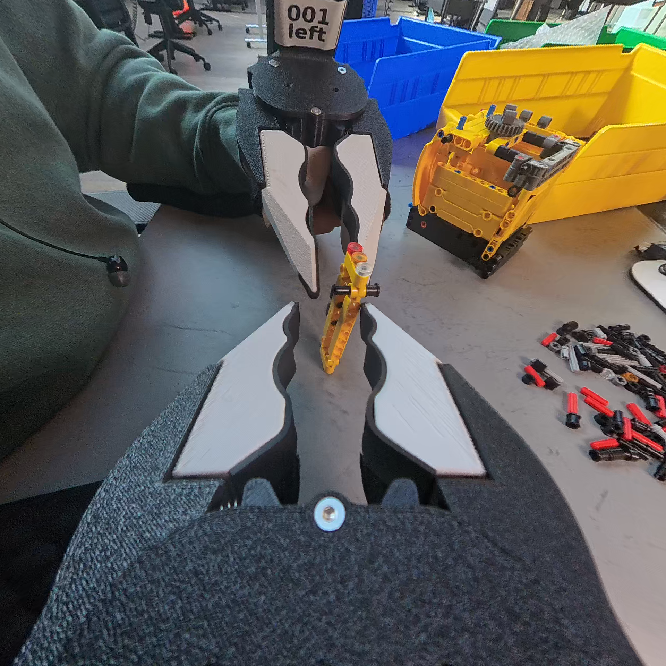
Q1. depth of the point at (638, 360)
Give it in centimeters. No need to be exact. Digits only.
A1. 21

Q2. Can you see whether the half-built yellow model located at (486, 187) or the black cross pin located at (355, 289) is farther from the camera?
A2. half-built yellow model

Q3. Tell me how far into the scene the point at (26, 437) sits, measured from the camera. Give it in centimeters. No need to be exact. Digits only.
A3. 17

